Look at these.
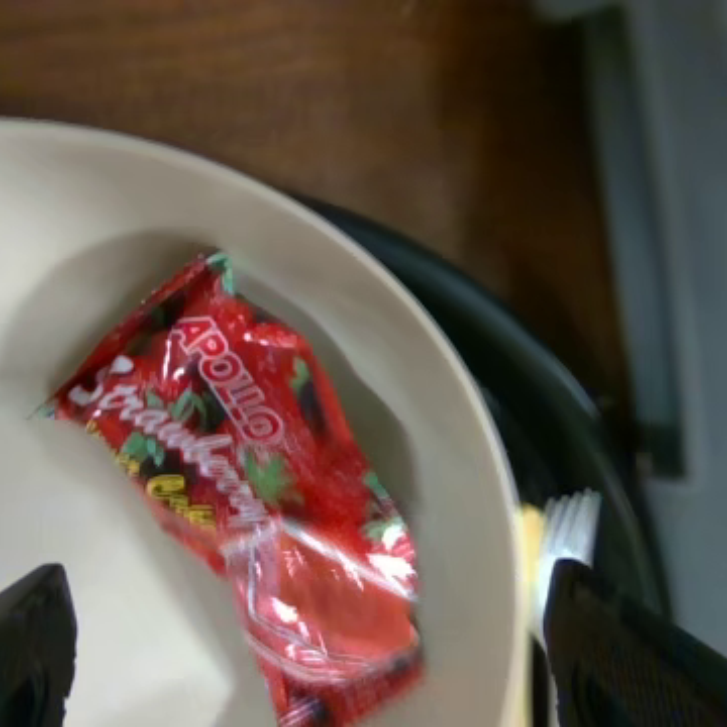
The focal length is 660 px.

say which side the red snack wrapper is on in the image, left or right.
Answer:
left
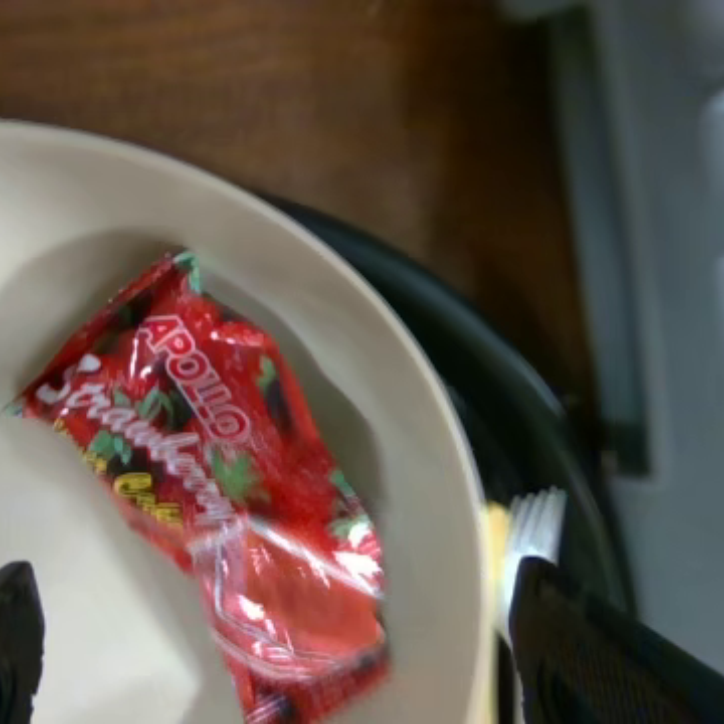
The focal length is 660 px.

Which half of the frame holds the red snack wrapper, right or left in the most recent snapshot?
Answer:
left
